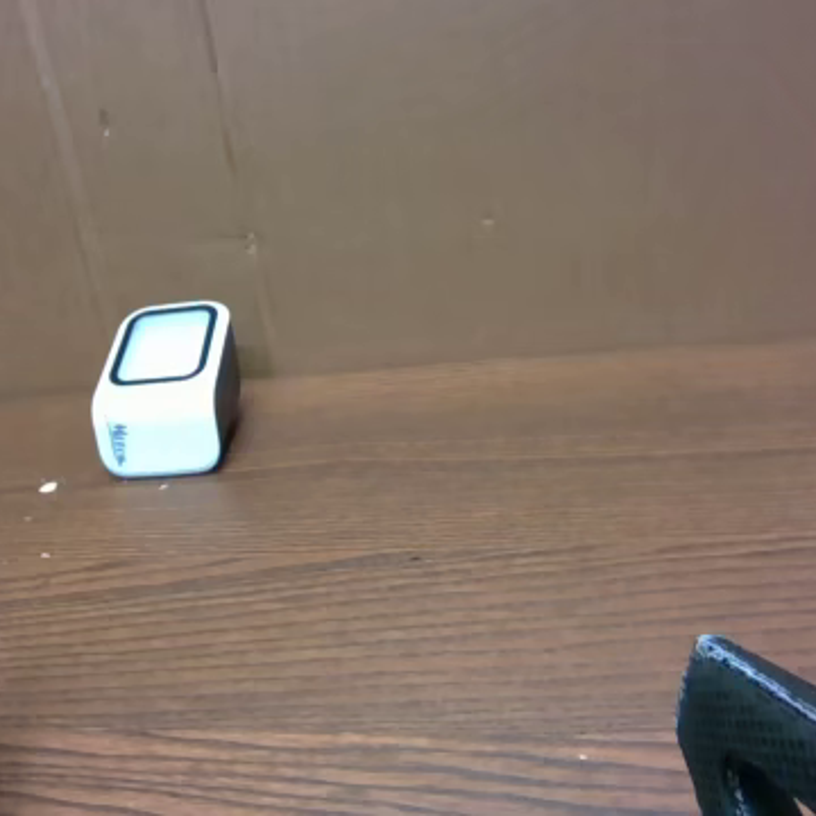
Do we move right or left to line up with the white barcode scanner? left
